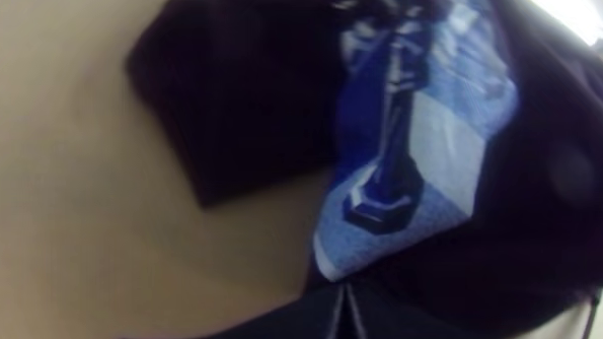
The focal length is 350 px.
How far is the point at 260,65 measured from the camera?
194mm

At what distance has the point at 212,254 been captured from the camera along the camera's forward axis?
0.556 feet

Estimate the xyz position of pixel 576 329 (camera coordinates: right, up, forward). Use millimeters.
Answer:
(264, -151, 234)

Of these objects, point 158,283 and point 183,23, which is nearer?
point 158,283

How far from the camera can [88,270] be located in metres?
0.148

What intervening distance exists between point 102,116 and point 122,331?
11.4cm

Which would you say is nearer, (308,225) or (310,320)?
(310,320)

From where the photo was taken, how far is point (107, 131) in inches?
6.72

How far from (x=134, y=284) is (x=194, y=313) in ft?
0.110

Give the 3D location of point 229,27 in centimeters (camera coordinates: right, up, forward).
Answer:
(-4.4, 8.4, 19.4)

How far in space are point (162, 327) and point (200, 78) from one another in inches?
5.15

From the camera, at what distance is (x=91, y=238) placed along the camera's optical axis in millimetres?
153

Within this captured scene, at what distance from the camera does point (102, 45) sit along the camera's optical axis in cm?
18.3

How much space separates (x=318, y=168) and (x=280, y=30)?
8.7cm

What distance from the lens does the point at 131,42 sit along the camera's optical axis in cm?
18.8

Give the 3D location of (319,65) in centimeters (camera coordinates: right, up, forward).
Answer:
(1.0, 6.2, 20.2)

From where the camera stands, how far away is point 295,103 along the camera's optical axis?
0.196 m

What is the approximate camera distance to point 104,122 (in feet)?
0.563

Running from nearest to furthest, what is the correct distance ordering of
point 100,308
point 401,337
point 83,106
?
point 401,337 < point 100,308 < point 83,106

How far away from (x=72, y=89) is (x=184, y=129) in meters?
0.079

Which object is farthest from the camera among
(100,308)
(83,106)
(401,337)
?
(83,106)

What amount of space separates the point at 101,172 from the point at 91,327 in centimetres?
8.0

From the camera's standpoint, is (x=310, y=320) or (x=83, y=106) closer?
(x=310, y=320)
